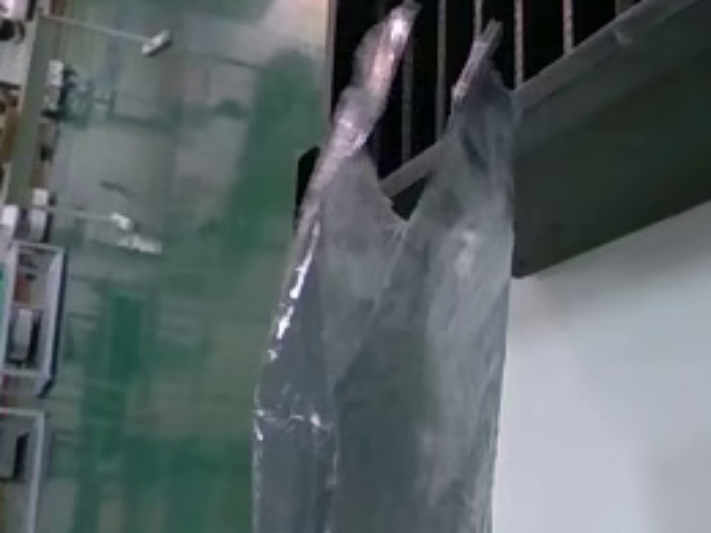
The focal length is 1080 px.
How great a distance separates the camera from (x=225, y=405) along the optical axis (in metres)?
3.764

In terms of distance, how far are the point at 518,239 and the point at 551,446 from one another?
12.9 centimetres

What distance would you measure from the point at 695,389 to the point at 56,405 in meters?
6.587

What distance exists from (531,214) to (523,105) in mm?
130

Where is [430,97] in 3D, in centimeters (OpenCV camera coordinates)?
(4.2, -9.8, 62.9)

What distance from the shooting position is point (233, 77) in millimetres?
4426

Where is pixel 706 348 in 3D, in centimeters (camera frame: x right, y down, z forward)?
(17.8, 4.2, 56.9)

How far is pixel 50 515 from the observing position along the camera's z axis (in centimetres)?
623.0

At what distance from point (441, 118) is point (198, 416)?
354.4cm

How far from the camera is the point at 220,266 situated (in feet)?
13.516

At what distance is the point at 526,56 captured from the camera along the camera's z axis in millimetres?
536

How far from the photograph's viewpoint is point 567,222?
62.2cm

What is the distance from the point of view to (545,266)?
70.4cm

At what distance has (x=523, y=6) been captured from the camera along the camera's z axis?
0.538m

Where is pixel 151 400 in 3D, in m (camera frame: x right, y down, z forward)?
(-0.906, 0.594, 4.694)

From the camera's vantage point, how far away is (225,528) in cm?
356.0
